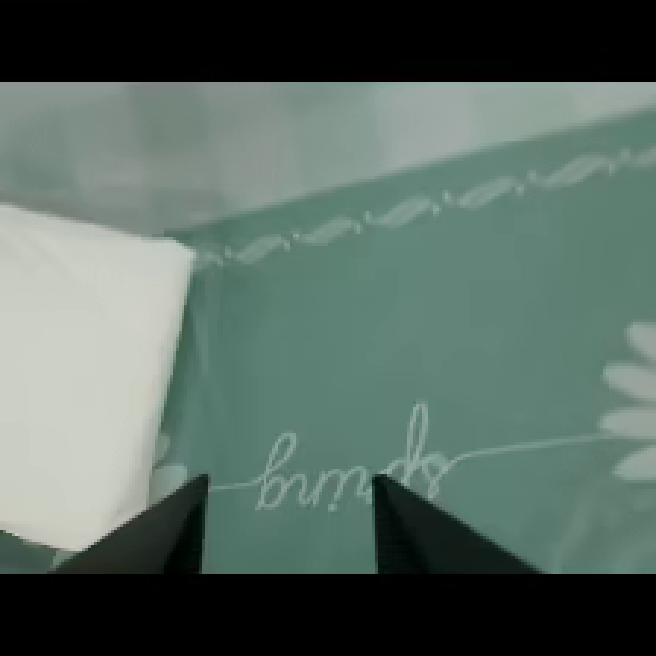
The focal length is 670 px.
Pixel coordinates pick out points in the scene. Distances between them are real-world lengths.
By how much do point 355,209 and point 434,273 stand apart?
0.048 m

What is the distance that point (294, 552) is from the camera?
338 mm

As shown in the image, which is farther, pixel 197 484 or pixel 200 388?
pixel 200 388

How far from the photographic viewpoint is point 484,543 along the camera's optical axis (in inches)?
5.77

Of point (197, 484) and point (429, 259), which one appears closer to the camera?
point (197, 484)

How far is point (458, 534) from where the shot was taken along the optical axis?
0.151 m

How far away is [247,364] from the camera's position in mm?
336

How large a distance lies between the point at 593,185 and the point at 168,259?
19.6 centimetres

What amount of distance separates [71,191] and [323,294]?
0.499ft

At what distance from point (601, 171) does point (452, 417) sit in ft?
0.394

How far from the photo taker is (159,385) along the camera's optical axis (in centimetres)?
34.5

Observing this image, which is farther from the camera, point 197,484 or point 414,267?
point 414,267

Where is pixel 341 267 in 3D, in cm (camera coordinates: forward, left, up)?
(31.6, -2.7, 4.5)

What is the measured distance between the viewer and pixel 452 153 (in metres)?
0.297

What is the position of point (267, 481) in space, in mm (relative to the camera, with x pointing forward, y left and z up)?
(337, 8, -59)

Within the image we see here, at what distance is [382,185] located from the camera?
0.308 m

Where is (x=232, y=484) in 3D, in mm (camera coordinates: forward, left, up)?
(345, 27, -62)

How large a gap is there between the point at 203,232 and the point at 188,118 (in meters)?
0.058

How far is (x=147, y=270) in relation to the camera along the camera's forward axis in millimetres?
339

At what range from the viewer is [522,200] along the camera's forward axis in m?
0.289

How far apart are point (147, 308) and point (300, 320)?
0.079 m
